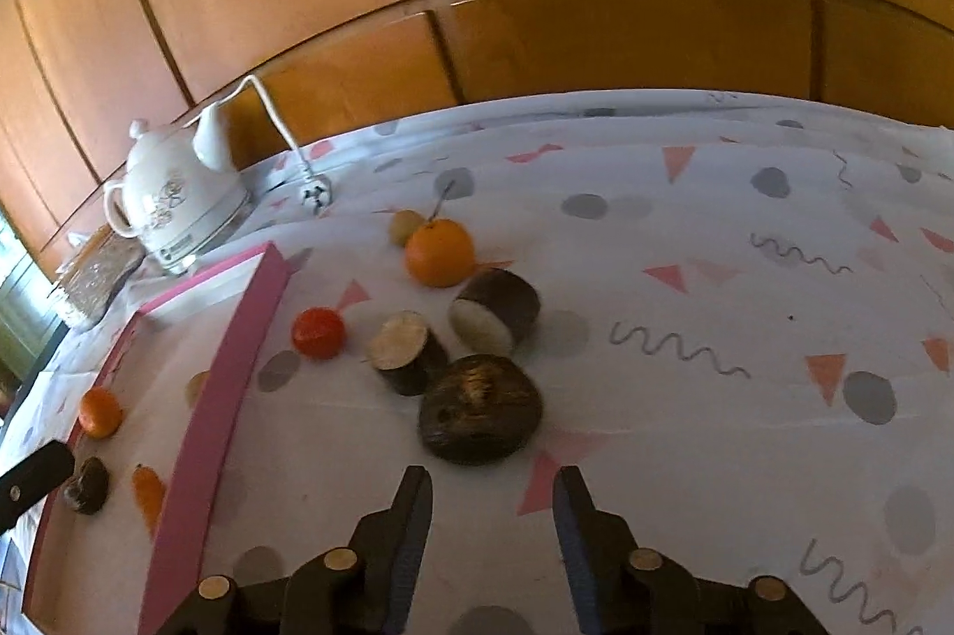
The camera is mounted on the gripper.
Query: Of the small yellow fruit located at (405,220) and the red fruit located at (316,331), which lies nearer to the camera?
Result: The red fruit
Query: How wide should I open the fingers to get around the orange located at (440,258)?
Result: 3.9 centimetres
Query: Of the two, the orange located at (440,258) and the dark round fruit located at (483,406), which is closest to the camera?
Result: The dark round fruit
